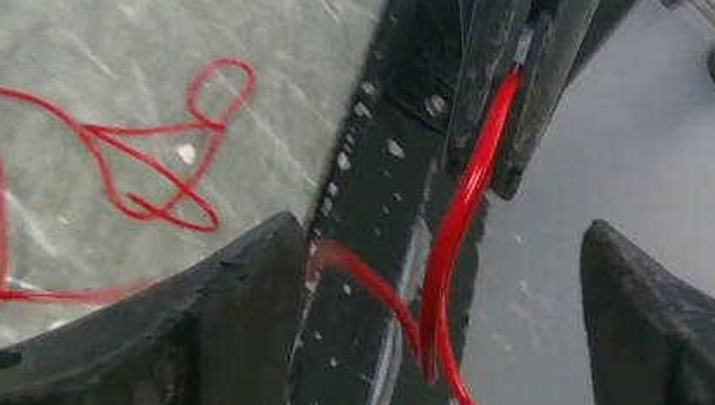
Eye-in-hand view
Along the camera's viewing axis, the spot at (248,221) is 16.0 inches out.
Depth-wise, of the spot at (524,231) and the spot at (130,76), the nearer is the spot at (130,76).
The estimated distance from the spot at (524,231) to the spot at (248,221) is 8.1 inches.
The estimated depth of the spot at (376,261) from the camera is 17.4 inches.
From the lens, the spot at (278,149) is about 16.9 inches away.
